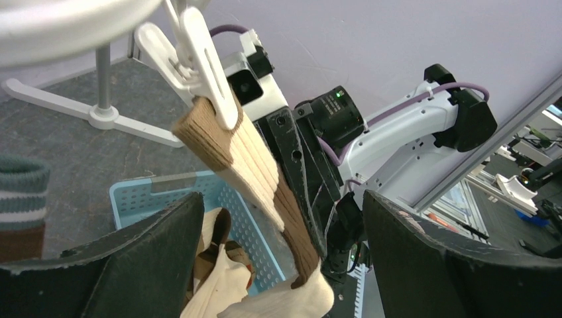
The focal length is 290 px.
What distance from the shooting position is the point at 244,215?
530 mm

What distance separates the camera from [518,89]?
0.670 m

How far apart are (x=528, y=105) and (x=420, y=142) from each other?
0.438m

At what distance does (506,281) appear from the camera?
0.052 metres

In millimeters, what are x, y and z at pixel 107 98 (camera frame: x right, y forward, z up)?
(-375, 596, 129)

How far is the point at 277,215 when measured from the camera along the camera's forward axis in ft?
0.562

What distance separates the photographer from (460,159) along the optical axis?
0.786 metres

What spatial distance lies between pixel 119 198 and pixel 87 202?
8.4cm

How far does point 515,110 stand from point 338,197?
27.12 inches

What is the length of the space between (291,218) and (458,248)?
117mm

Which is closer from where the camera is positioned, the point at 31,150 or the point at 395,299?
the point at 395,299

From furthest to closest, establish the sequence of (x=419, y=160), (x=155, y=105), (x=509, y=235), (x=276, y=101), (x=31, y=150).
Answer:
(x=509, y=235) > (x=155, y=105) > (x=31, y=150) > (x=419, y=160) > (x=276, y=101)

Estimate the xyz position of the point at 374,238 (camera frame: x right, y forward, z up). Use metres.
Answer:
(0.039, 0.126, -0.035)

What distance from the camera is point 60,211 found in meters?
0.469

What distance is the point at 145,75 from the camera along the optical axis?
2.727 feet

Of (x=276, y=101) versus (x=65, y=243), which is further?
(x=65, y=243)

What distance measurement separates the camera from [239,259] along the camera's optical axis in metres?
0.493

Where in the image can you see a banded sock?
[20,199]
